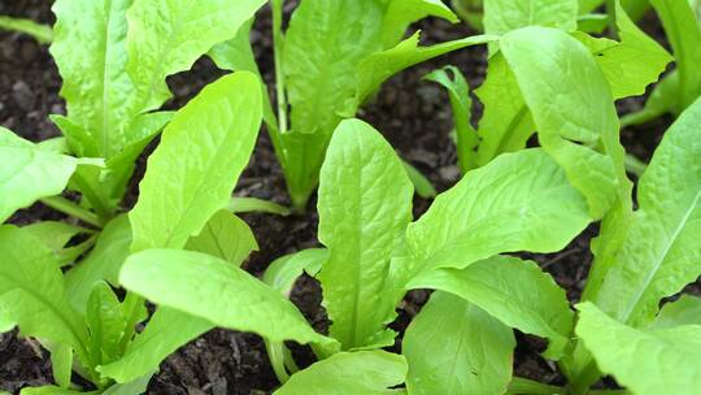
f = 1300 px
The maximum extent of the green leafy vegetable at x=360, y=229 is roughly 0.087 meters.
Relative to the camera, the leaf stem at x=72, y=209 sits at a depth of 0.583 meters.
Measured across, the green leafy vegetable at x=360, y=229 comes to 0.033 meters.
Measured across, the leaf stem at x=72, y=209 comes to 0.006 meters.
